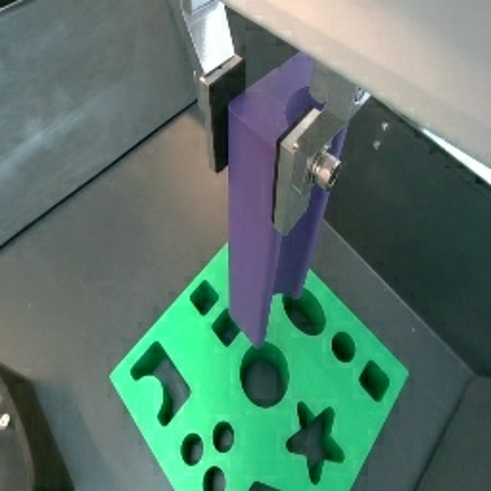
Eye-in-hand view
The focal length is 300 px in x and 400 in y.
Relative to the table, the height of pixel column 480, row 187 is 6.0 in.
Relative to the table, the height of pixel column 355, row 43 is 13.1 in.
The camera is 14.7 in above the table.
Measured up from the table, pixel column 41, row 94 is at 3.6 in.
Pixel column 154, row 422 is 1.9 in above the table.
